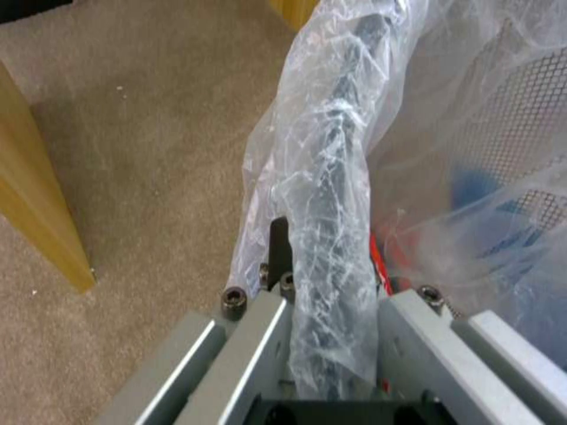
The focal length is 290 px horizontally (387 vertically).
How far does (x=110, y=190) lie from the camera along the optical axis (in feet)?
1.810

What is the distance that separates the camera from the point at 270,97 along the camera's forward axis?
27.52 inches

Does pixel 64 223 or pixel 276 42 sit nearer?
pixel 64 223

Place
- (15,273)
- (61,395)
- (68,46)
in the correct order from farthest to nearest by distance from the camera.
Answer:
(68,46)
(15,273)
(61,395)

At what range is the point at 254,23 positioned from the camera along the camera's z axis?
82.6 centimetres

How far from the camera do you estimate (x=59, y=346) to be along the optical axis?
0.431 meters

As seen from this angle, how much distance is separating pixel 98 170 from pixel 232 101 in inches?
11.82

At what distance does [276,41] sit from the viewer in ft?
2.623

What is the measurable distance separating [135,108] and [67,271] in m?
0.327

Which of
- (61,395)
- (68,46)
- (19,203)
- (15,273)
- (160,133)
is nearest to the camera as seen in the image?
(19,203)

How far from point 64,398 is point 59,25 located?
27.65 inches

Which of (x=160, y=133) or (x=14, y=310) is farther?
(x=160, y=133)

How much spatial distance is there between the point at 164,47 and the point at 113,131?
23.6 centimetres

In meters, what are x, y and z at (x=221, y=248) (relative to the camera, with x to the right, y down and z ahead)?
(-0.111, 0.046, 0.524)

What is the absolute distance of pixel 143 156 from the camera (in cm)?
59.1

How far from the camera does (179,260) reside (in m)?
0.506

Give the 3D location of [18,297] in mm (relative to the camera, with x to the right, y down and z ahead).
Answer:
(-419, 99, 455)

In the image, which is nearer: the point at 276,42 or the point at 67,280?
the point at 67,280

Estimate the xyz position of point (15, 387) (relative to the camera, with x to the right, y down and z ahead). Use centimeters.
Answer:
(-37.5, 18.3, 40.5)

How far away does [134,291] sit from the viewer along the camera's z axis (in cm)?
47.6

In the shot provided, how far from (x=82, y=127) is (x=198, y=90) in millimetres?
250

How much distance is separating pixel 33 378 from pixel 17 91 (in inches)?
16.37

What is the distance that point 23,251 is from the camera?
0.488m
